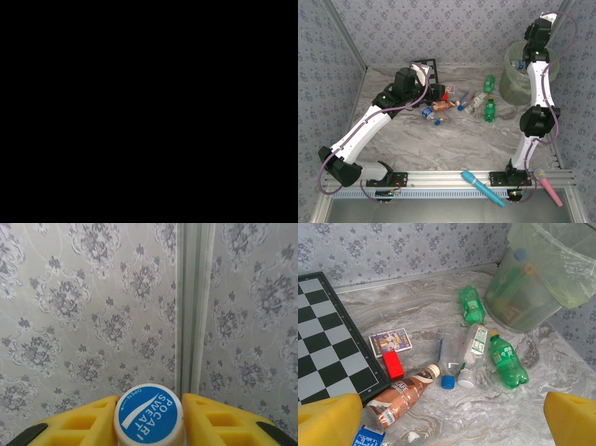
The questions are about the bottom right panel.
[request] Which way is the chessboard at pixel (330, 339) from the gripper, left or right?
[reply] left
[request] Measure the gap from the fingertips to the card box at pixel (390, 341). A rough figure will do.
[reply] 372 mm
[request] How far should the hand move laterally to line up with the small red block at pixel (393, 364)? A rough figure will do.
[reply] left: 125 mm
